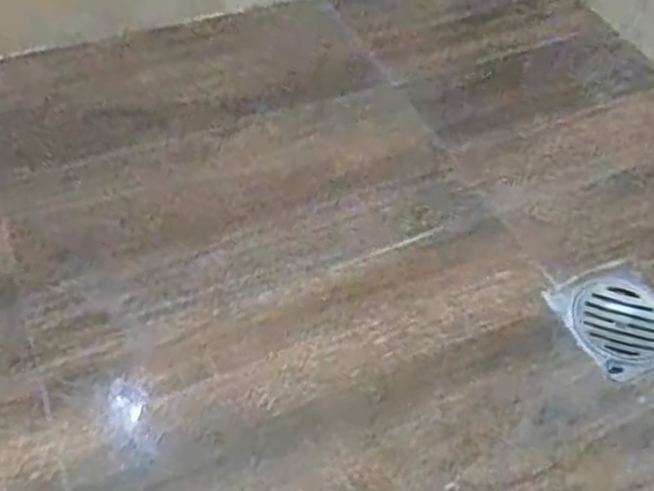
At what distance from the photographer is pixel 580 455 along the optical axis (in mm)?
605

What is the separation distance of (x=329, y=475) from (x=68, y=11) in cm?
68.6

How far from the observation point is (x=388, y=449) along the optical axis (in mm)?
617

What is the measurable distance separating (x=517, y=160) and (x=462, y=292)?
0.23m

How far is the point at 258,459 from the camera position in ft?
1.99

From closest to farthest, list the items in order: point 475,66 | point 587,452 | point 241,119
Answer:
point 587,452
point 241,119
point 475,66

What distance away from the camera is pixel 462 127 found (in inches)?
35.86

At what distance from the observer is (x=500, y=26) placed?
103.9cm

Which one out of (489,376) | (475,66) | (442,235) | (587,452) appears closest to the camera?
(587,452)

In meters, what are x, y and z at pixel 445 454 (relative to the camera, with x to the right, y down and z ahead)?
(0.101, 0.178, 0.611)

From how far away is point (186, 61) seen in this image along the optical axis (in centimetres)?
95.6

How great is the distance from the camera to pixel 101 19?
37.78 inches

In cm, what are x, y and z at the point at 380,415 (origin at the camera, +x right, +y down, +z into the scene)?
(4.7, 15.1, 63.8)

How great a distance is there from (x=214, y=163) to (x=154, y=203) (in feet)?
0.30

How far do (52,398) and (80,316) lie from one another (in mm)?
89

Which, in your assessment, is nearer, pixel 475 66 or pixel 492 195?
pixel 492 195

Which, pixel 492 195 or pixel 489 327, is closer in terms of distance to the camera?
pixel 489 327

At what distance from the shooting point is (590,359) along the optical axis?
2.222ft

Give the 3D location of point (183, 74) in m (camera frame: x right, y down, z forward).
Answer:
(-0.184, -0.220, 0.933)

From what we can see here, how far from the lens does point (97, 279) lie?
718 millimetres

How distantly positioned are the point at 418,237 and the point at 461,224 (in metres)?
0.05

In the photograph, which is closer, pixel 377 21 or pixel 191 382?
pixel 191 382

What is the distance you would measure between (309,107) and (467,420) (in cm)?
46.0
